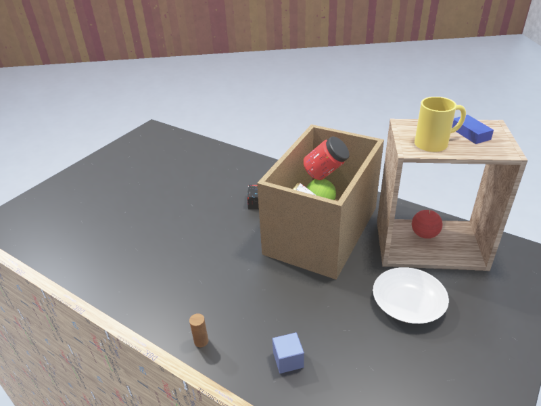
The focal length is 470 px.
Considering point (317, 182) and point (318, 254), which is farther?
point (317, 182)

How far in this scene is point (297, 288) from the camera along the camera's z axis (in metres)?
1.100

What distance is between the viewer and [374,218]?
1.291 meters

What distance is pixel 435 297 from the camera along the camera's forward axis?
3.439 ft

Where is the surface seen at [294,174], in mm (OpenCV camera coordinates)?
(62, -74, 1220)

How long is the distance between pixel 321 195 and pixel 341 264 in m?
0.172

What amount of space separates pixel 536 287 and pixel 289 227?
0.577 m

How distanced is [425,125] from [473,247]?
39.4 centimetres

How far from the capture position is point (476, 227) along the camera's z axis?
3.913ft

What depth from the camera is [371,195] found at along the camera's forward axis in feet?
4.029

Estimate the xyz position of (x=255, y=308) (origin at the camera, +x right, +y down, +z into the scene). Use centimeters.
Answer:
(-3.4, 23.6, 105.7)

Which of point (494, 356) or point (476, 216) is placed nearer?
point (494, 356)

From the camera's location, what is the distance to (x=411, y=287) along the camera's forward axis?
42.63 inches

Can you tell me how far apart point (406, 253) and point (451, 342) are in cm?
25.6

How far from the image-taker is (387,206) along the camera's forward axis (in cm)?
108.6

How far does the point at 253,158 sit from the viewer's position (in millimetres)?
1559

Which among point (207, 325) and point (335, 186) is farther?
point (335, 186)
